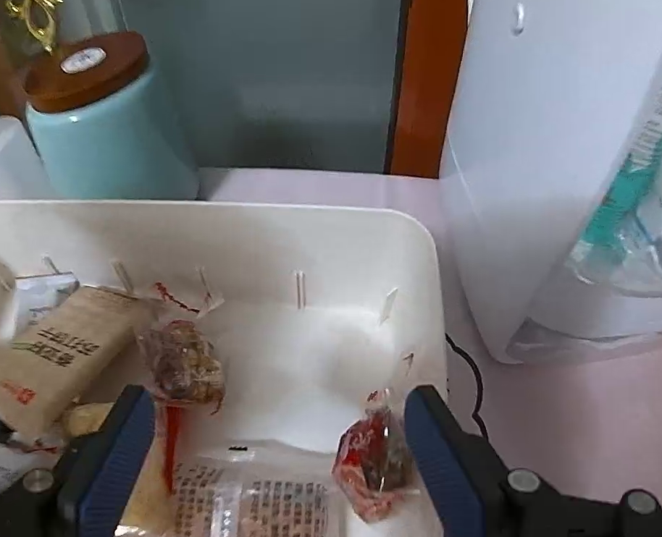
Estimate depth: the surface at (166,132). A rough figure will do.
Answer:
Roughly 28cm from the viewpoint.
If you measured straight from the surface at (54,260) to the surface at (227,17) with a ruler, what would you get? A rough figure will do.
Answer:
Close to 23cm.
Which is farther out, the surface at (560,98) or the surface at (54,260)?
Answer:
The surface at (54,260) is further.
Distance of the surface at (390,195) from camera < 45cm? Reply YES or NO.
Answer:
YES
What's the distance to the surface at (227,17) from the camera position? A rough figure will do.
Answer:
Around 30cm.
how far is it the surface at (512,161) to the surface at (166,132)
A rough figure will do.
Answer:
It's about 22cm.
